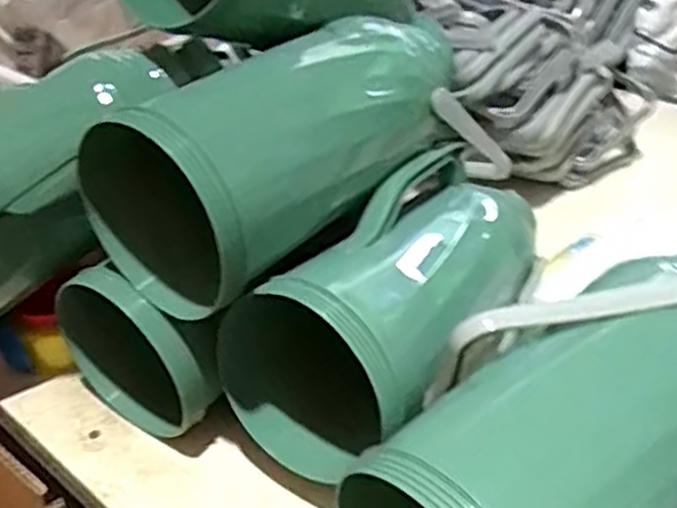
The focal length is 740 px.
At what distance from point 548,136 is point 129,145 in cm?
52.7

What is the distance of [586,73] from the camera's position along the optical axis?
89.2 centimetres

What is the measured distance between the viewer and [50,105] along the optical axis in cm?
67.0

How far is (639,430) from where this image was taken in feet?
1.45

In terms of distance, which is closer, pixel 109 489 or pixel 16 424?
pixel 109 489

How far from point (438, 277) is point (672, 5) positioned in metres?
0.94

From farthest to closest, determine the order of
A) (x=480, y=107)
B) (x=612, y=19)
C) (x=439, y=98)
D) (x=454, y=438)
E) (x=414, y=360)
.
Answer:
(x=612, y=19)
(x=480, y=107)
(x=439, y=98)
(x=414, y=360)
(x=454, y=438)

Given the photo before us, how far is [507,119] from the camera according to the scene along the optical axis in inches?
33.74

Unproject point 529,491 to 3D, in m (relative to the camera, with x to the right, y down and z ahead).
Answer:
(0.107, 0.133, 0.423)

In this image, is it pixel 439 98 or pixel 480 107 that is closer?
pixel 439 98

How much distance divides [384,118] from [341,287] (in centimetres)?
18.2

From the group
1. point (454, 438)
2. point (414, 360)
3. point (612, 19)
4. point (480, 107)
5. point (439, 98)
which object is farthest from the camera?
point (612, 19)

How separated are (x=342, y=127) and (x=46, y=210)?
262 millimetres

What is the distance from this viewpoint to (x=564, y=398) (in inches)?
17.72

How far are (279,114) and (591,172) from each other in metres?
0.52

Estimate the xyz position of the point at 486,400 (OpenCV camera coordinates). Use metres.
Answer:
(0.089, 0.088, 0.452)

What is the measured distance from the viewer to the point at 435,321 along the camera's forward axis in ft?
1.84

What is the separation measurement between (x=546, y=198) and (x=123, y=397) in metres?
0.57

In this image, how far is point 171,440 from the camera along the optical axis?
2.052 feet

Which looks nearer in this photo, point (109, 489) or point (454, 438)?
point (454, 438)

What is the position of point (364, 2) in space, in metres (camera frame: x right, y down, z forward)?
(0.024, -0.240, 0.709)

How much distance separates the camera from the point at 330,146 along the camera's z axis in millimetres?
658

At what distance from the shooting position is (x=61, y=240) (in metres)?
0.64
